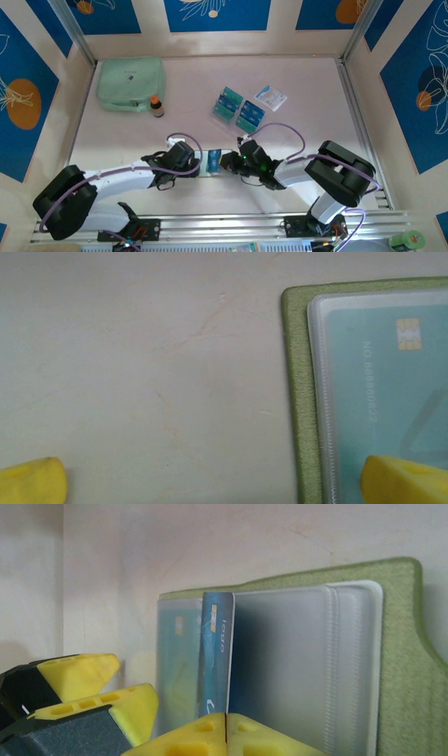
| the teal credit card at <388, 378> ahead of fingertips along the tool axis (inches) | 0.7 |
| the teal credit card at <388, 378> vert. offset from the tool axis, wrist cam (inches) | up: 0.9 |
| the teal credit card at <388, 378> left-right relation to gripper | right |
